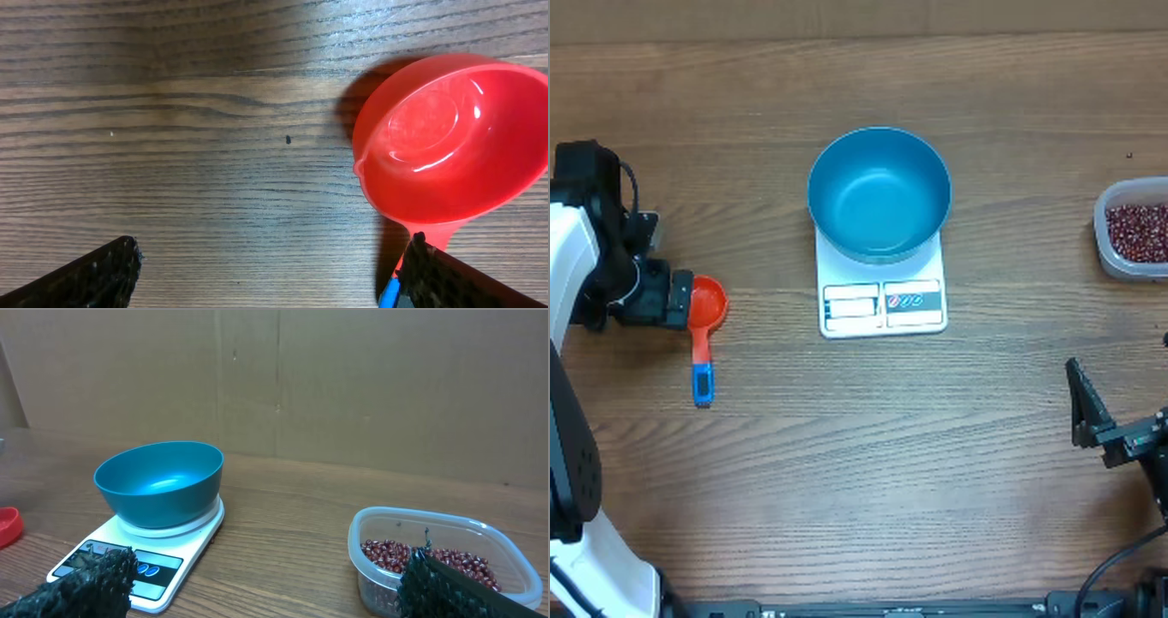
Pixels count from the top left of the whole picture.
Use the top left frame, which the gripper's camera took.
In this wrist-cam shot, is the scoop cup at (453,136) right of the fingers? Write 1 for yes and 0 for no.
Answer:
1
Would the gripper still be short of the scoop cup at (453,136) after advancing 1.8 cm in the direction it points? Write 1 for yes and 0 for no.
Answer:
1
